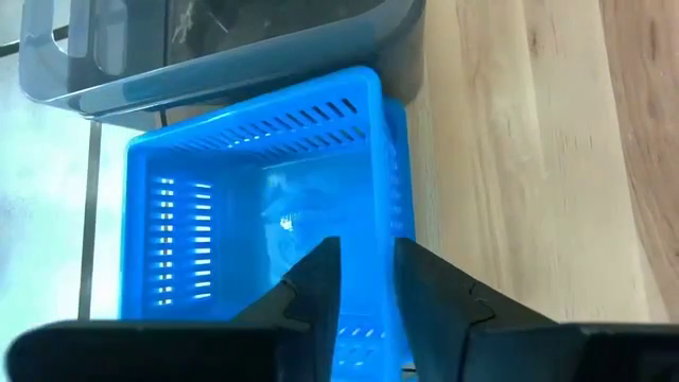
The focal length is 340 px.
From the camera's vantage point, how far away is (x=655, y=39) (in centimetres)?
21.5

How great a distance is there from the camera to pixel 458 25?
0.835 feet

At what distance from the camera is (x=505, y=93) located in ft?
0.782

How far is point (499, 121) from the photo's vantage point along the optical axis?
23.7cm

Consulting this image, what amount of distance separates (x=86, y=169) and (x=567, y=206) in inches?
75.44

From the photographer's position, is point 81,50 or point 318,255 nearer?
point 318,255

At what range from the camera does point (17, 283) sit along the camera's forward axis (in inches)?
64.65

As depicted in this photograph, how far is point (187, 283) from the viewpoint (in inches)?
8.17

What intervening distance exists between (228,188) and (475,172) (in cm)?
17.2

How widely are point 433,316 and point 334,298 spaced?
0.024 metres

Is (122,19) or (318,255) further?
(122,19)

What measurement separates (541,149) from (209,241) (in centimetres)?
22.9

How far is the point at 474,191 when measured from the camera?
0.237 m

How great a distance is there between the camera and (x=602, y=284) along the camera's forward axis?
209 mm

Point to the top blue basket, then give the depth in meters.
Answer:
[255,202], 0.240 meters

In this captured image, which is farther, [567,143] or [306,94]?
[567,143]

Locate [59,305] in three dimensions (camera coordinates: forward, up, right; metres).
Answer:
(1.542, -0.503, -1.280)

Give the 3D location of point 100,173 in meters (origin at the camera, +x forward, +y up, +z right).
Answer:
(1.551, 0.095, -1.102)
